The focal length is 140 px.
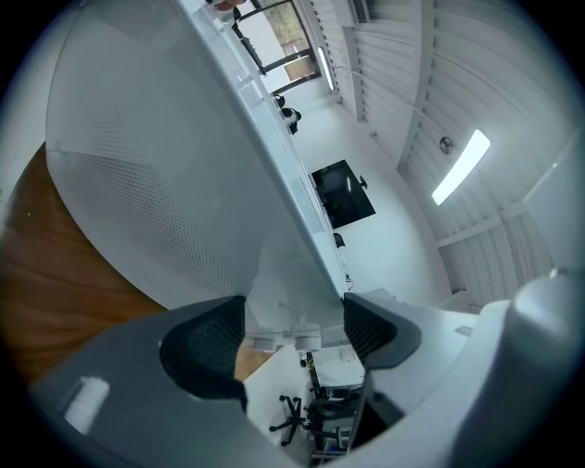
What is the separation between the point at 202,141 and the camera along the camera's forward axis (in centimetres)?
3.5

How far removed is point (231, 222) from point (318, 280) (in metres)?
0.052

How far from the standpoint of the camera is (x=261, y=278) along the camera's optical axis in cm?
7.3

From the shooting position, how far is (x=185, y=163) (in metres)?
0.038

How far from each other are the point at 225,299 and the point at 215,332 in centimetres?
1.9

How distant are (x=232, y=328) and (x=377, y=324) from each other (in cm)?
7.9

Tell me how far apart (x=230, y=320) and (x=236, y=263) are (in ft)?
0.123

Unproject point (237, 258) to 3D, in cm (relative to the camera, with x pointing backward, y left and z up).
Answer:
(-6.5, 2.7, -1.2)

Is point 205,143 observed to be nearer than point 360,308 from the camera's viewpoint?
Yes

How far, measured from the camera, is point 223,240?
0.195ft

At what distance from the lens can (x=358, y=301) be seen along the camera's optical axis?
7.1cm

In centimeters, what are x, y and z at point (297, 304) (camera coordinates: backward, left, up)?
(-8.4, -0.3, -4.5)

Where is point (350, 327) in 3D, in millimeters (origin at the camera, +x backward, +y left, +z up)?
(-74, -36, -59)

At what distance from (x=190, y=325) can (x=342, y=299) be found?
0.084 meters

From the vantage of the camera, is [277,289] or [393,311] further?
[277,289]

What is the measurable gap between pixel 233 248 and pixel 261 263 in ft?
0.049

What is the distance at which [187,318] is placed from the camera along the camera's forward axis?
47mm

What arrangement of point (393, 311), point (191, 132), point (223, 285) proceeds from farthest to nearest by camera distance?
1. point (223, 285)
2. point (393, 311)
3. point (191, 132)

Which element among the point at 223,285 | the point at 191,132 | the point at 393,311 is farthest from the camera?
the point at 223,285

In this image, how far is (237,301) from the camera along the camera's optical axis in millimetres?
80

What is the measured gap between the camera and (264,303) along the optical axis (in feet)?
0.280

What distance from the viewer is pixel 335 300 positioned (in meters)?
0.081
